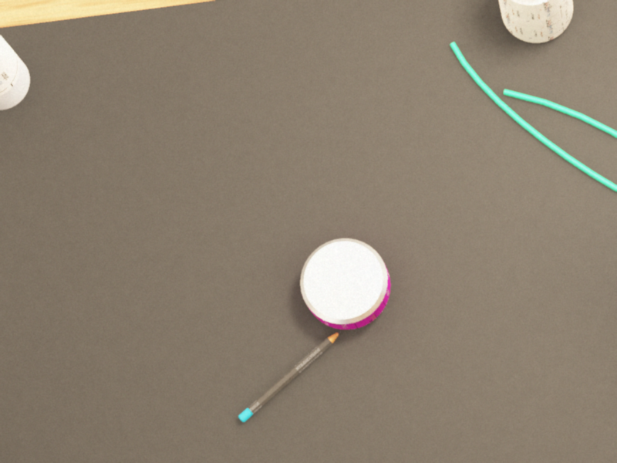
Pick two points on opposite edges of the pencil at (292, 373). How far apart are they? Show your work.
True size: about 12.9 cm
Opposite edges: (241, 419), (340, 331)
Size in the image = sqrt((340 - 241)^2 + (419 - 331)^2) = 132 px
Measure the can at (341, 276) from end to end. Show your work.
True size: about 8.8 cm
Opposite edges: (325, 243), (365, 324)
Size in the image = sqrt((365 - 325)^2 + (324 - 243)^2) = 90 px
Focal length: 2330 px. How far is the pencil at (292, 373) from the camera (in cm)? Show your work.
Depth = focal length * true size / size in the image = 2330 * 12.9 / 132 = 227.7 cm
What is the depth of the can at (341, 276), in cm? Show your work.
Depth = focal length * true size / size in the image = 2330 * 8.8 / 90 = 227.8 cm
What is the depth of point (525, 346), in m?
2.242
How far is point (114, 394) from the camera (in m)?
2.289
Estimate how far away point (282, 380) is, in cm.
226.0
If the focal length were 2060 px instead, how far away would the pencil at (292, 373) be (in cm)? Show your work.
Depth = focal length * true size / size in the image = 2060 * 12.9 / 132 = 201.3 cm
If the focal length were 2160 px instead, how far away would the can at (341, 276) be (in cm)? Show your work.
Depth = focal length * true size / size in the image = 2160 * 8.8 / 90 = 211.2 cm
